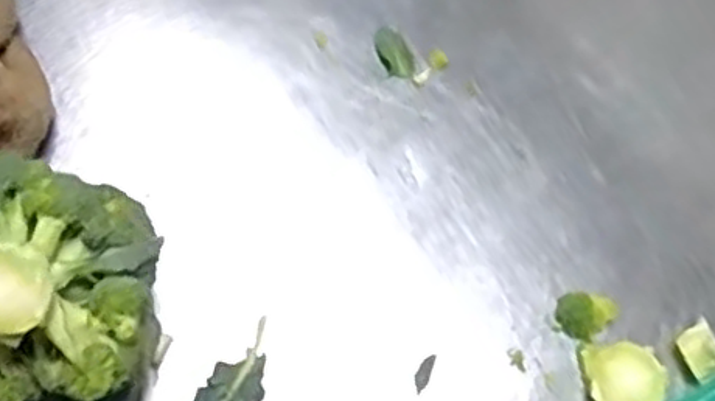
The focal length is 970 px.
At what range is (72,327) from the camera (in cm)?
42.3

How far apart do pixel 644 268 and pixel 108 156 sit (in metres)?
0.308

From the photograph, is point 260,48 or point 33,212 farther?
point 260,48

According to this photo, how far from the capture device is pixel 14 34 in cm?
52.7

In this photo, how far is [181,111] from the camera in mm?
555

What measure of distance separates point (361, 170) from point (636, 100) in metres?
0.169

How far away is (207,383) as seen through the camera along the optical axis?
0.505 metres

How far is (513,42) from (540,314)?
0.165m

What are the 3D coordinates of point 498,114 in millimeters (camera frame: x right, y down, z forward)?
(80, -50, 580)

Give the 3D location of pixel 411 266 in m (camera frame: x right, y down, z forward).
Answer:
(0.029, 0.037, 0.541)

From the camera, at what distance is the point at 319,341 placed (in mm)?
518

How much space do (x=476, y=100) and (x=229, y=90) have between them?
14.4cm

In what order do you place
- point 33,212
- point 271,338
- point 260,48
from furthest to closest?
point 260,48, point 271,338, point 33,212

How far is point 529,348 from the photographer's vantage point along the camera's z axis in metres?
0.538

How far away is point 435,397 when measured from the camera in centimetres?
51.9

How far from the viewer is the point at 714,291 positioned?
0.564m

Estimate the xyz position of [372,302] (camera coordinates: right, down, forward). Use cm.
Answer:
(0.7, 5.5, 53.0)

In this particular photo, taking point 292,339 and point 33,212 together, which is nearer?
point 33,212

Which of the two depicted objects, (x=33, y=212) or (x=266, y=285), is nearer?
(x=33, y=212)

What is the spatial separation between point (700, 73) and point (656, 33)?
3.5 cm

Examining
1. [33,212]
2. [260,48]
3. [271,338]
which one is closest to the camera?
[33,212]

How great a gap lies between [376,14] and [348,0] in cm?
1.9

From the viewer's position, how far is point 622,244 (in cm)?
56.6
